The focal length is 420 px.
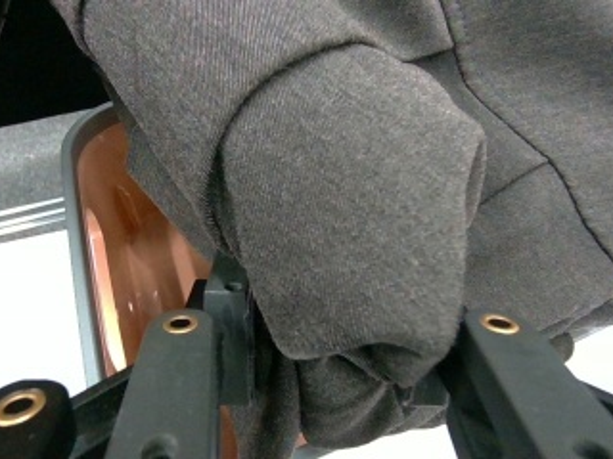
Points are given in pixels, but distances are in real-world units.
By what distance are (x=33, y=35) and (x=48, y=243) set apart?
94.4cm

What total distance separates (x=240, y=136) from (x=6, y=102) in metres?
1.266

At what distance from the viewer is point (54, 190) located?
1074mm

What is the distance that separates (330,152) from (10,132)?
57.59 inches

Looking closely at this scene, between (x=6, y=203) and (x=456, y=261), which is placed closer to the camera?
(x=456, y=261)

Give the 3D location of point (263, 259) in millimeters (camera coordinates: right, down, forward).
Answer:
(-8, 5, 74)

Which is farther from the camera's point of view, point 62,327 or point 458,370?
point 62,327

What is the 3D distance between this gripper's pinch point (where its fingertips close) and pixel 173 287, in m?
0.157

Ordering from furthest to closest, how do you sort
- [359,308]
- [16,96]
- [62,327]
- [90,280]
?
[16,96] > [62,327] > [90,280] > [359,308]

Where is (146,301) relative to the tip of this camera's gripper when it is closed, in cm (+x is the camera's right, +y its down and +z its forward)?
(-9.4, 3.5, 12.3)

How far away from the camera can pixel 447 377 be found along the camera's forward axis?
0.079m

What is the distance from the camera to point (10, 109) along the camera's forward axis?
1.043 meters

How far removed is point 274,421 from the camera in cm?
8.5

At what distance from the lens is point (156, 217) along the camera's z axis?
0.878 feet

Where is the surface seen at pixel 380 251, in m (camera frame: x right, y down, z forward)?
(0.012, 0.004, 0.068)

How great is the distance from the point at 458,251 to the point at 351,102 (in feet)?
0.100

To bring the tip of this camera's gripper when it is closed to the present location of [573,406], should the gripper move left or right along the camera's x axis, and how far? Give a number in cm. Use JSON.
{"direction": "right", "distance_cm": 3.4}

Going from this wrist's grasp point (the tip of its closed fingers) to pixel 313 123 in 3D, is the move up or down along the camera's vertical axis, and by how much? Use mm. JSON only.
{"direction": "up", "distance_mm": 24}

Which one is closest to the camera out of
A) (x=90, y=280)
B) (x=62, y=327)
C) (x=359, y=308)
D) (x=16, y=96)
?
(x=359, y=308)

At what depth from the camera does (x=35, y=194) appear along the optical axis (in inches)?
41.83

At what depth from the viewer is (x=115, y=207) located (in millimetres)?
232

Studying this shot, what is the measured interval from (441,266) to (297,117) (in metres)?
0.034

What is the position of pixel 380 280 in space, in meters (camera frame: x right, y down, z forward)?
(0.012, 0.008, 0.068)

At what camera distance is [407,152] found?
70 mm

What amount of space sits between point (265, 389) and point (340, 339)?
2.7 centimetres

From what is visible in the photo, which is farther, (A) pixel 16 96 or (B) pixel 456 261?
(A) pixel 16 96

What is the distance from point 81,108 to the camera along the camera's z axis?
43.66 inches
